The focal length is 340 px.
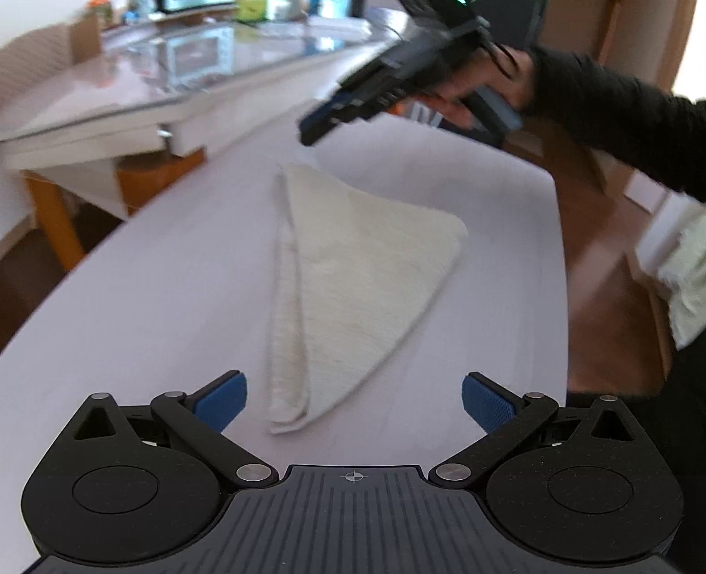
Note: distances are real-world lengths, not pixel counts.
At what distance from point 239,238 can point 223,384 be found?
6.37 inches

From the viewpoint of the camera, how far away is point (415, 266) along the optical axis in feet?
0.832

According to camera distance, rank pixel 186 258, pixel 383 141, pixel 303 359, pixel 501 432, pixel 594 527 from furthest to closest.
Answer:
pixel 383 141 → pixel 186 258 → pixel 303 359 → pixel 501 432 → pixel 594 527

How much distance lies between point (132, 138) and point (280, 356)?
256 millimetres

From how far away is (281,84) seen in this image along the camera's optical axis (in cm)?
38.5

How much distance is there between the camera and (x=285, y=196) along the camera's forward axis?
0.993ft

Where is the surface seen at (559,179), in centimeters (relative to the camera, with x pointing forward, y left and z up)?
(196.8, -144.3, 76.0)

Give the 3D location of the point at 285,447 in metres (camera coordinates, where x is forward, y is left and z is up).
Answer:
(0.160, 0.035, -0.084)

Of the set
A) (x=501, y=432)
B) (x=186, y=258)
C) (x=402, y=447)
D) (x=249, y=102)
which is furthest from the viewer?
(x=249, y=102)

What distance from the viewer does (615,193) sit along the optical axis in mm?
1945

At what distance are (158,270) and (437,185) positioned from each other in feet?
0.928

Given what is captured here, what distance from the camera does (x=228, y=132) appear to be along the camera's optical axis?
0.351 metres

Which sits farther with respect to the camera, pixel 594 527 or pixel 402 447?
pixel 402 447

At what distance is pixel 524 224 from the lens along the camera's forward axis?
32.0cm

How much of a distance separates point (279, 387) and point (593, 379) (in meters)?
1.216

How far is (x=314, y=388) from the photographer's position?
18.4cm

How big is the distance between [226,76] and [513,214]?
34.2cm

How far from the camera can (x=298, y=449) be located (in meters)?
0.160

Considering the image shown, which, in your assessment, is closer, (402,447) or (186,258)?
(402,447)

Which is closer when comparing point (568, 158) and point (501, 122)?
point (501, 122)

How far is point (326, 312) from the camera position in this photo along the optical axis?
0.717ft

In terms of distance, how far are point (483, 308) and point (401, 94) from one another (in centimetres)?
17.9

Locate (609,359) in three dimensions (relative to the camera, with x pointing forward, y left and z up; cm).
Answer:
(101.7, -99.9, -28.0)
